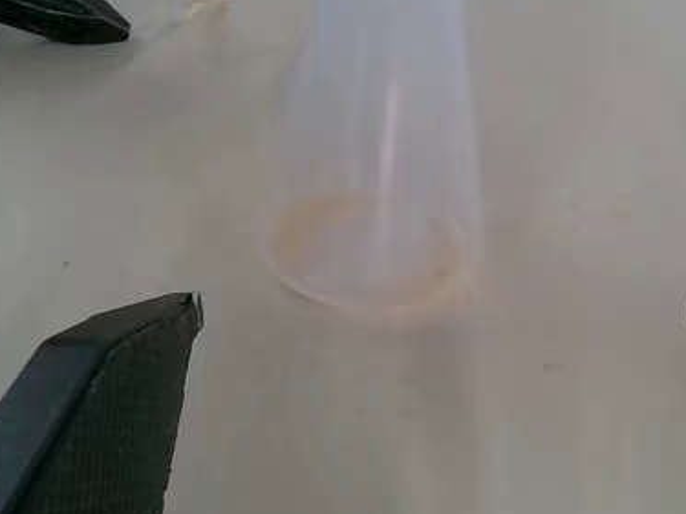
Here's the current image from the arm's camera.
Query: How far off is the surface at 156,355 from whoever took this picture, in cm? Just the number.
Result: 8.7
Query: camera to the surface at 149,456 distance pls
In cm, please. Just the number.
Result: 8.3
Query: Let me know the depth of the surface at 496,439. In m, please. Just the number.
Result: 0.209
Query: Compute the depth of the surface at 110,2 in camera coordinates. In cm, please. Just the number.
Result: 41.0
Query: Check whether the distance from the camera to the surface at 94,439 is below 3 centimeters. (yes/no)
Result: No.
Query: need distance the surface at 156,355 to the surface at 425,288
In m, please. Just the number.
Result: 0.178
